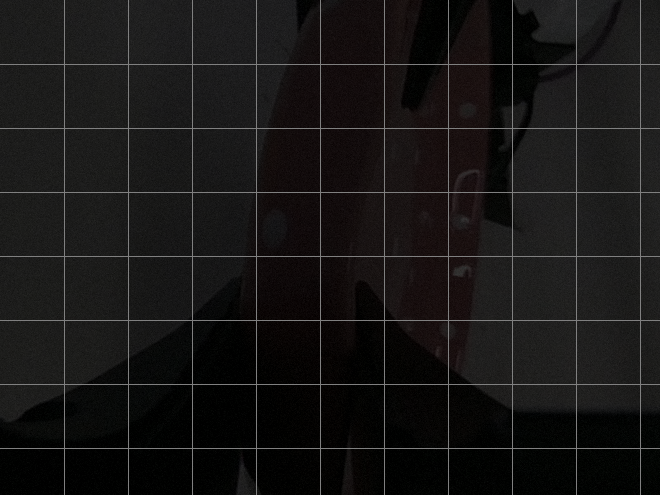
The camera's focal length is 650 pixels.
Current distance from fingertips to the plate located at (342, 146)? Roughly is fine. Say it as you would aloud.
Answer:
five centimetres
